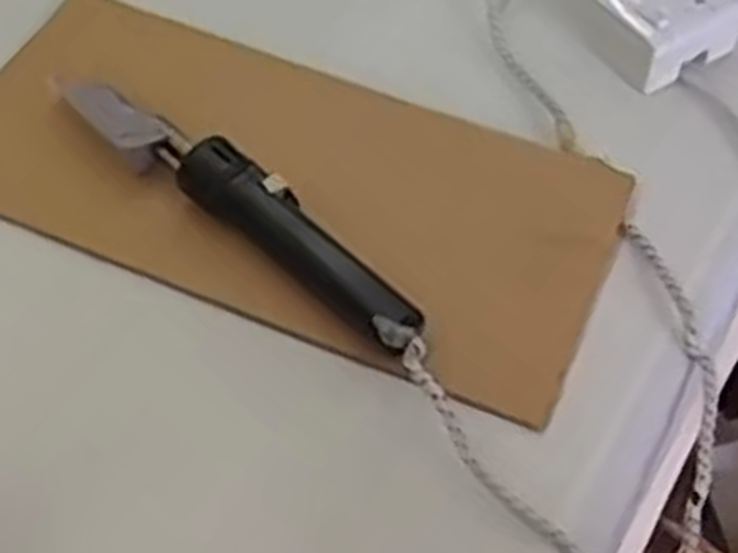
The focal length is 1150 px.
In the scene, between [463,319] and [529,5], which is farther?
[529,5]

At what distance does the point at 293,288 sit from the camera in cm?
63.3

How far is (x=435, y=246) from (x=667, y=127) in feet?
0.62

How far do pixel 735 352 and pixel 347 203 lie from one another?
10.80 inches

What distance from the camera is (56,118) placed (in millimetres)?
686

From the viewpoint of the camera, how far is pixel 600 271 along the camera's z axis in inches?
26.52

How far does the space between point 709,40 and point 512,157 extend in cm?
19.0

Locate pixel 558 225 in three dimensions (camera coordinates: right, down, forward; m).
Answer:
(0.112, -0.030, 0.676)

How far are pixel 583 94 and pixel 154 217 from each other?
0.31 meters

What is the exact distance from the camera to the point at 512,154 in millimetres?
692

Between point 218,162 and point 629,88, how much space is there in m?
0.29

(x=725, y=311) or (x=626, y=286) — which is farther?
(x=725, y=311)

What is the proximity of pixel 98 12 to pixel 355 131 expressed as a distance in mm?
213

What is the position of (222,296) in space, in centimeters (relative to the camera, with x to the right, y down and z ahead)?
(-8.1, 1.1, 63.7)

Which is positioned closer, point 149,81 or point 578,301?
point 578,301

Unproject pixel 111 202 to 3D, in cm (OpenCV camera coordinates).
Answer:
(-14.6, -4.2, 65.2)

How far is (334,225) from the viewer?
0.71 meters

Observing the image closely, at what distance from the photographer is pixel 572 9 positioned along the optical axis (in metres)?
0.78

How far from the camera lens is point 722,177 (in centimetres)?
73.7

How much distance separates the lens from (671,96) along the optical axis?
0.76m

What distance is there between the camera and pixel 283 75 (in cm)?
74.0
